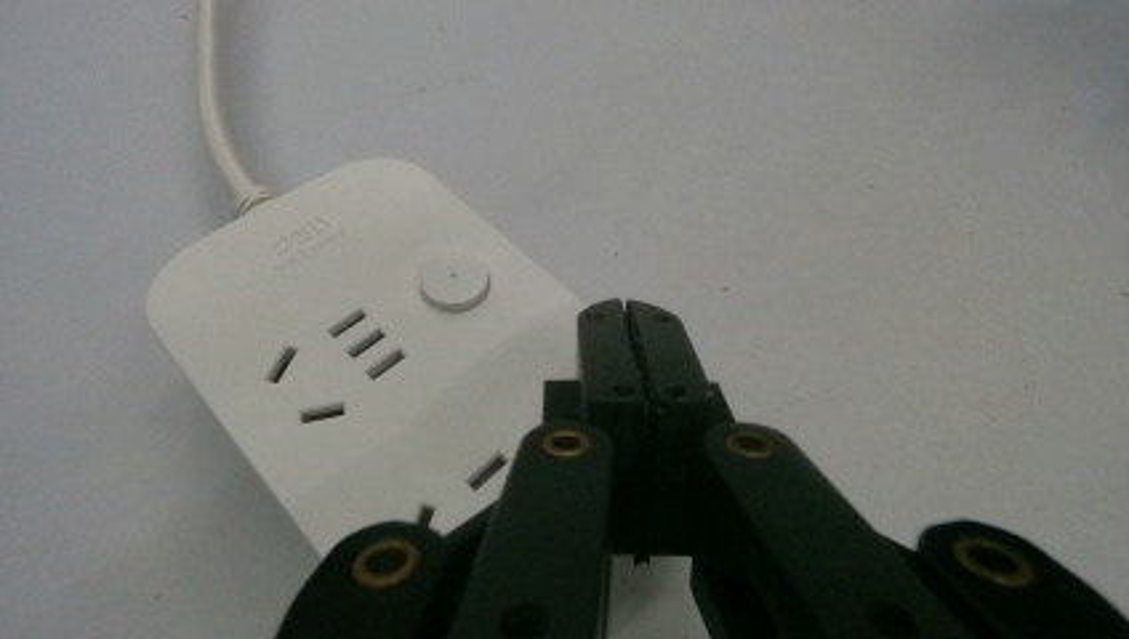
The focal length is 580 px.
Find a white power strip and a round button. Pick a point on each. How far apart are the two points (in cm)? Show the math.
White power strip: at (366, 326), depth ≈ 11.4 cm
Round button: at (456, 272), depth ≈ 12.1 cm
Offset in the image plane ≈ 2.0 cm
Depth offset = 12.1 - 11.4 = 0.7 cm
Distance = sqrt(offset in the image plane^2 + depth offset^2) = sqrt(2.0^2 + 0.7^2) = 2.1 cm
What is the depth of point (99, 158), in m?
0.174
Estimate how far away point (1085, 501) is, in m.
0.138
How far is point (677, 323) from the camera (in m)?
0.099
